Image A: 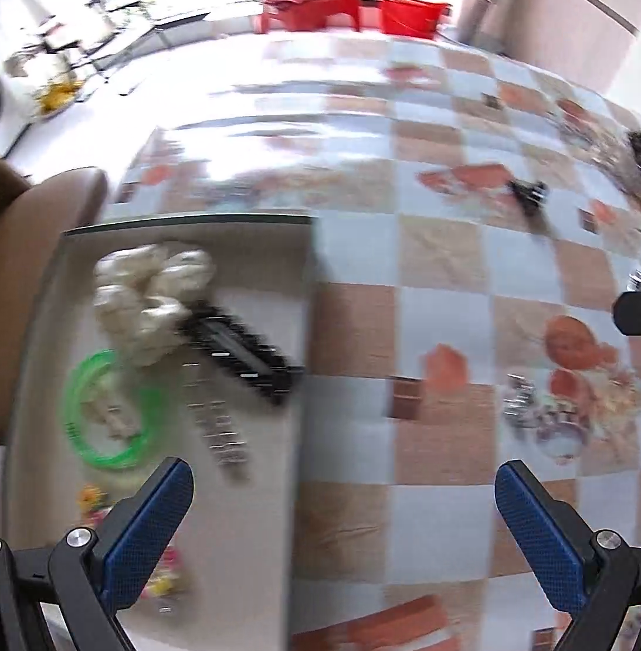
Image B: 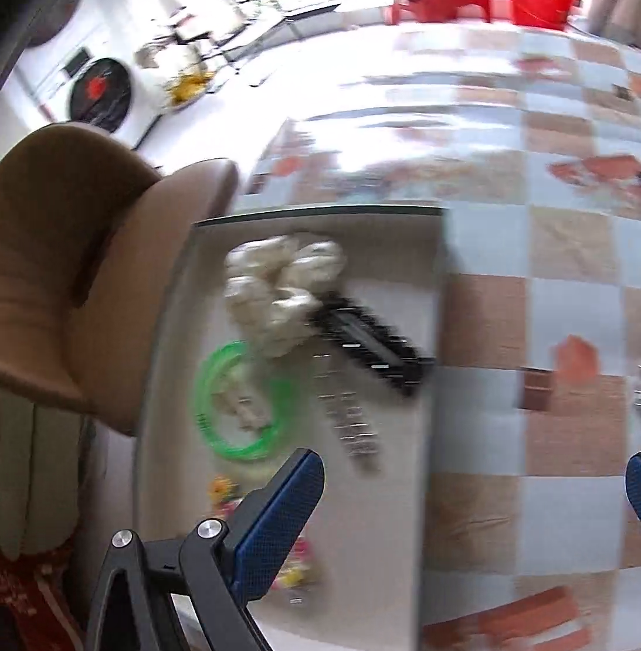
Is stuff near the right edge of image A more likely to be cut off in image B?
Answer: yes
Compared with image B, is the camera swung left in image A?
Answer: no
